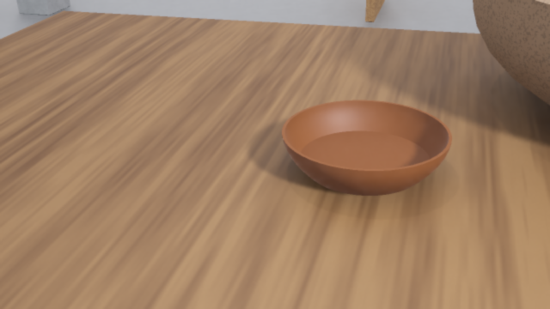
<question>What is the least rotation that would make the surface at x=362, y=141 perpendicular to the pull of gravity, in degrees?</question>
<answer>0 deg</answer>
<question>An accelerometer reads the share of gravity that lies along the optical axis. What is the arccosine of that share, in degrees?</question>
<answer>63 deg</answer>
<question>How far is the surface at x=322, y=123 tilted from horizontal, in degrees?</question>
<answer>59 deg</answer>
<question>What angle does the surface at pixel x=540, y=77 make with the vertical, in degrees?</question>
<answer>31 deg</answer>
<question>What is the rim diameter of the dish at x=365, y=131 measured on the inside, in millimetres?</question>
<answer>77 mm</answer>
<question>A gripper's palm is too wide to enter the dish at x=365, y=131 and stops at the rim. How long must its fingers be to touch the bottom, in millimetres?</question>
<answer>14 mm</answer>
